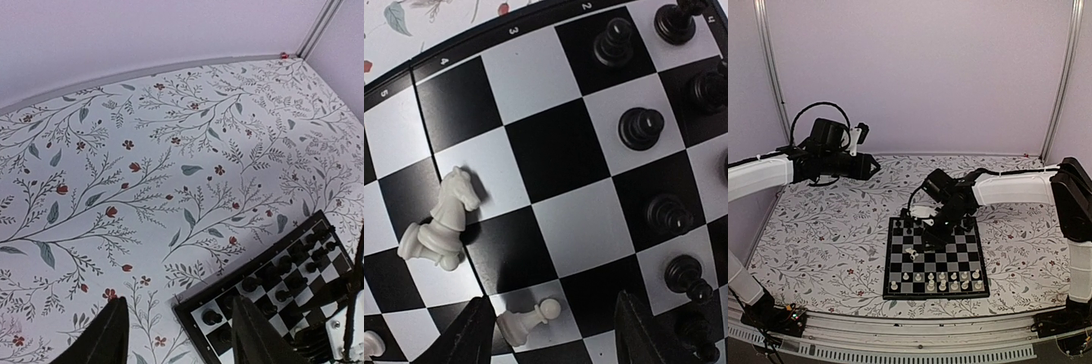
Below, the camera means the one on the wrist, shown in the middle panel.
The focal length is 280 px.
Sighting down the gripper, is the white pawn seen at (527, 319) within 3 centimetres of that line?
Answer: yes
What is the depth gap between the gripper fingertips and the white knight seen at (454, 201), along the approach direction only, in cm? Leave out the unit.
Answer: 2.1
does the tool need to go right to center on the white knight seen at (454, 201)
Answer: no
